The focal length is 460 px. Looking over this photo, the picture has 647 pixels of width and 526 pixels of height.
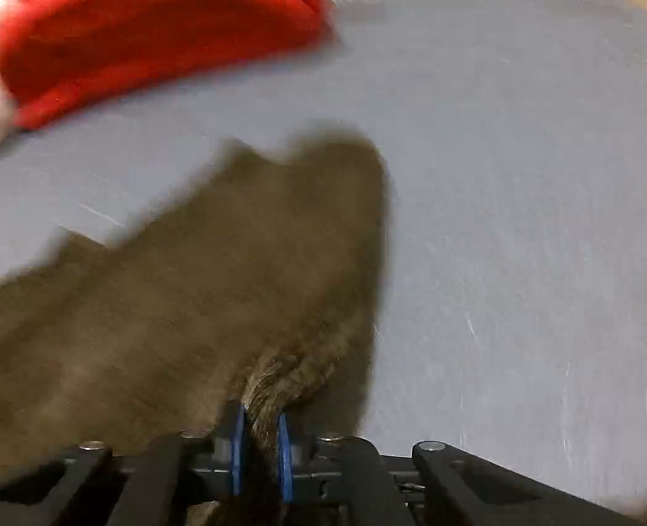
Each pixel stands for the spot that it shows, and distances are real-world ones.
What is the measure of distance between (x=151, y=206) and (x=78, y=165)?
0.718 ft

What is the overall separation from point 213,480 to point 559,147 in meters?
0.422

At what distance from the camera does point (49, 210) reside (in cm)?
47.1

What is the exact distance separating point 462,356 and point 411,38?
0.608m

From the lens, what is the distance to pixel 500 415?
21.6 centimetres

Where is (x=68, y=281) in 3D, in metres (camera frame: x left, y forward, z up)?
(0.184, 0.304, -0.011)

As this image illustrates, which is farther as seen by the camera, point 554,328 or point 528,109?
point 528,109

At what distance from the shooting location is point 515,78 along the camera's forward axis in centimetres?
51.8

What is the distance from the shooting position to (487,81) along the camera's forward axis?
520 millimetres

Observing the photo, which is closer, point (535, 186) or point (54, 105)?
point (535, 186)

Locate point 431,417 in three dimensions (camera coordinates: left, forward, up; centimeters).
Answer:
(-5.6, 22.1, -7.6)

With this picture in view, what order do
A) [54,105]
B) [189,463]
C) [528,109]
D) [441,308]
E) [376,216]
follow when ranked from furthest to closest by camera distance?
[54,105] > [528,109] > [376,216] > [441,308] > [189,463]

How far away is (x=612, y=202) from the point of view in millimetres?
322

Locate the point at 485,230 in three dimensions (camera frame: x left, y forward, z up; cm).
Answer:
(-11.6, 32.0, 2.5)

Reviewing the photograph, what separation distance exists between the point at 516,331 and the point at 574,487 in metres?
0.098

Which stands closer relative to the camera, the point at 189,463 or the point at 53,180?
the point at 189,463

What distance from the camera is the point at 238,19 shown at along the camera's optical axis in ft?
2.145

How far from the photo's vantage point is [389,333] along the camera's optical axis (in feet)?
0.876

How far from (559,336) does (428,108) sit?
1.029ft

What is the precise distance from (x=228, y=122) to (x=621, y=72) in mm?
544

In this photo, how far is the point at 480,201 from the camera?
34.5 cm

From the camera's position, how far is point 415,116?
18.45 inches

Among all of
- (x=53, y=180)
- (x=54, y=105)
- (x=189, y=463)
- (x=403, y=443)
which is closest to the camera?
(x=189, y=463)
